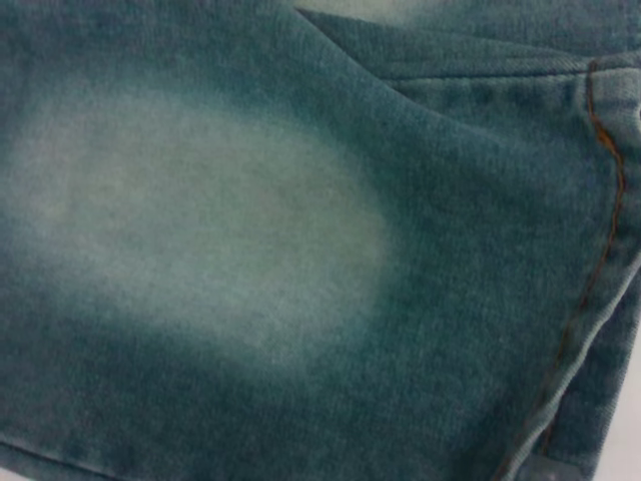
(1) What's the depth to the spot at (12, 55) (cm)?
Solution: 27.5cm
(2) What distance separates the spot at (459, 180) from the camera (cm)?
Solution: 21.9cm
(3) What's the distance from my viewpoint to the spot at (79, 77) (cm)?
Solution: 26.9cm
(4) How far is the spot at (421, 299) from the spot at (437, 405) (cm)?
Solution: 3.7cm
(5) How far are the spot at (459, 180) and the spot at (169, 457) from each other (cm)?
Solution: 14.4cm
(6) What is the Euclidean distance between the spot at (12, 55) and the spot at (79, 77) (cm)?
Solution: 3.6cm
